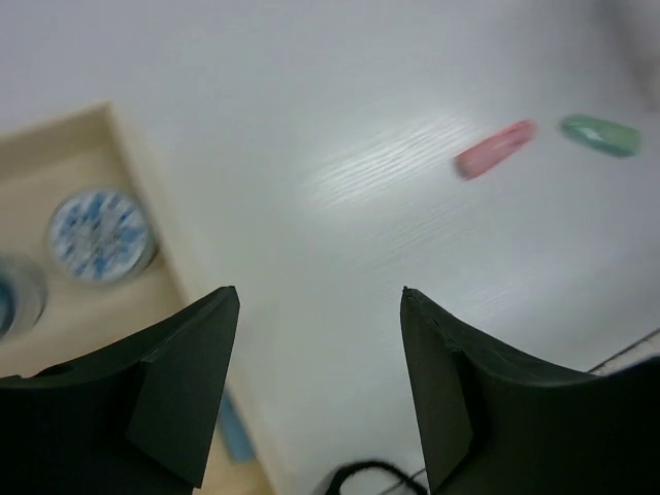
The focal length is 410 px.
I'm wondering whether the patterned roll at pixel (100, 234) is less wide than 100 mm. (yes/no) yes
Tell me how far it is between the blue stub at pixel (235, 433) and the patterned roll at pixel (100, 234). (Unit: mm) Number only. 192
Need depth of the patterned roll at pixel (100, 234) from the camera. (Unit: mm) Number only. 265
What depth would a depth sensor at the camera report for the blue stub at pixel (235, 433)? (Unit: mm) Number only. 335
